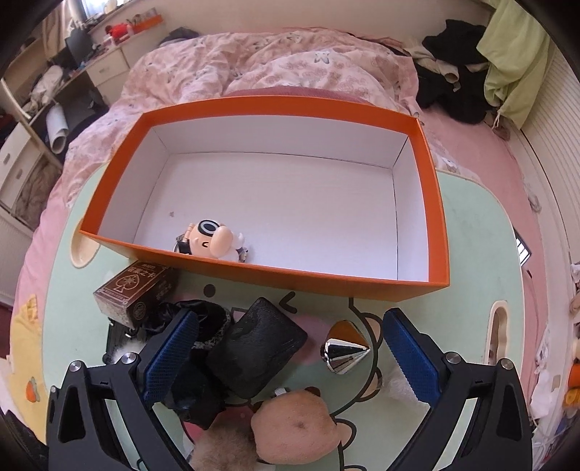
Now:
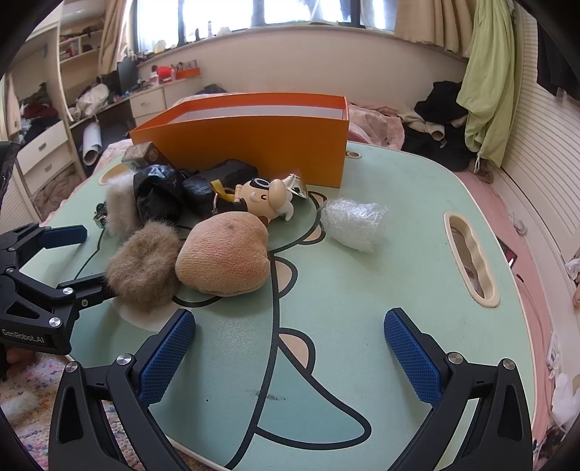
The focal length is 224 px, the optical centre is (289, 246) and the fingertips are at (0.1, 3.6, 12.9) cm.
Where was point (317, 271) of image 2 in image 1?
[375, 425]
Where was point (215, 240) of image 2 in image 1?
[292, 444]
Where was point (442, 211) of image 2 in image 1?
[491, 302]
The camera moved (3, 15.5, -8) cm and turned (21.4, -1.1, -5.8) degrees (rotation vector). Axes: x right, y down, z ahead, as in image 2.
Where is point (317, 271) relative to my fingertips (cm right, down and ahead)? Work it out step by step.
Same point in image 1: (375, 425)
Lens distortion: too large to triangulate
Estimated depth ≈ 14.0 cm
Right of the camera = (x - centre x) × depth / focal length = (317 - 289) × 14.0 / 224 = 1.8 cm
Down from the camera = (y - centre y) × depth / focal length = (271 - 246) × 14.0 / 224 = 1.6 cm
From the fingertips = (right, down, depth) - fingertips = (1.8, 1.6, 14.0) - (0.1, 3.6, 12.9) = (1.7, -2.0, 1.1) cm
Would the fingertips close on that exact spot? no
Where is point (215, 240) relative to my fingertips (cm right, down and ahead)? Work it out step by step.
Same point in image 1: (292, 444)
Lens distortion: too large to triangulate
Estimated depth ≈ 11.4 cm
Right of the camera = (x - centre x) × depth / focal length = (215 - 289) × 11.4 / 224 = -3.8 cm
Down from the camera = (y - centre y) × depth / focal length = (240 - 246) × 11.4 / 224 = -0.3 cm
From the fingertips = (right, down, depth) - fingertips = (-3.8, -0.3, 11.4) - (0.1, 3.6, 12.9) = (-3.9, -3.9, -1.5) cm
Would the fingertips close on that exact spot? no
